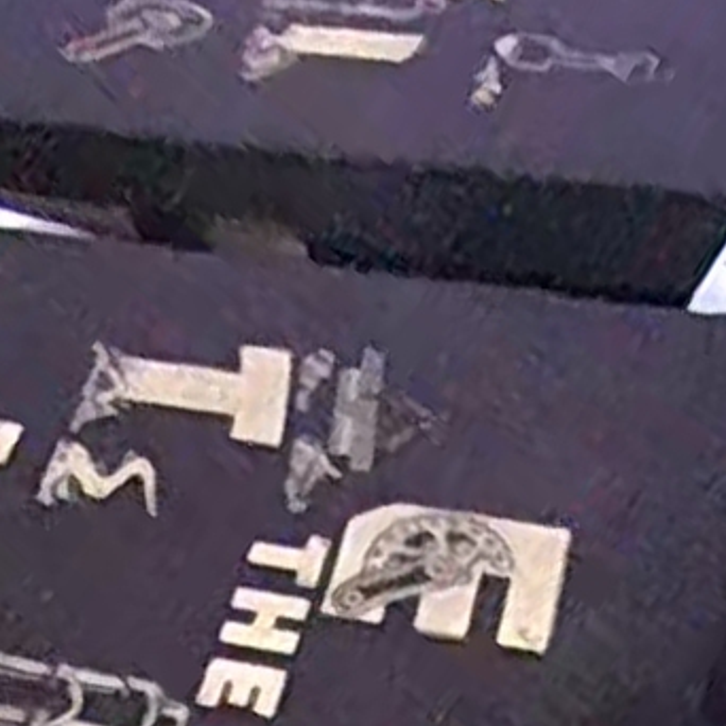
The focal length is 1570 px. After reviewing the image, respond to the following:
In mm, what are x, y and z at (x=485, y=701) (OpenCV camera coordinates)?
(48, 134, 614)

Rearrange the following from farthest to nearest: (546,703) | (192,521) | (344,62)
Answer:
(344,62) → (192,521) → (546,703)

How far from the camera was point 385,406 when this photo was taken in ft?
2.329

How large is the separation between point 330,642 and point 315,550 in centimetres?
4.4

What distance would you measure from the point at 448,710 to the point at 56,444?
8.74 inches

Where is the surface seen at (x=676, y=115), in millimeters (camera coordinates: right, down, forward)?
(165, -130, 834)

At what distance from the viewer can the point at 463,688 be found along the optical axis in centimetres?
61.8

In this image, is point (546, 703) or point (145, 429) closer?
point (546, 703)

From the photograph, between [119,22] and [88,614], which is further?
[119,22]

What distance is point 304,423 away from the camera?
70.6 centimetres

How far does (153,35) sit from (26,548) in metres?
0.350

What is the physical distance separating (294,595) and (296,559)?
0.061 feet

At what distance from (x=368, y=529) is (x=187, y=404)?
0.363 feet

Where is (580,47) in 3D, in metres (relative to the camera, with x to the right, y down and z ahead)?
(0.118, -0.171, 0.860)

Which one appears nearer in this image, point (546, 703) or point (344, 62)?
point (546, 703)

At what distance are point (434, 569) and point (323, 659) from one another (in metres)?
0.061

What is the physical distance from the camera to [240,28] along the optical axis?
90.4 cm

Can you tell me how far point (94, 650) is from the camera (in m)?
0.637

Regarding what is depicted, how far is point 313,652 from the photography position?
0.632m

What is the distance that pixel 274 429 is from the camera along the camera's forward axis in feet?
2.315

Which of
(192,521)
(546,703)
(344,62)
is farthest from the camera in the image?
(344,62)

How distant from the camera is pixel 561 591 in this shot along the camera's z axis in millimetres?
644

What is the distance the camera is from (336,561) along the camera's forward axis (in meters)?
0.659
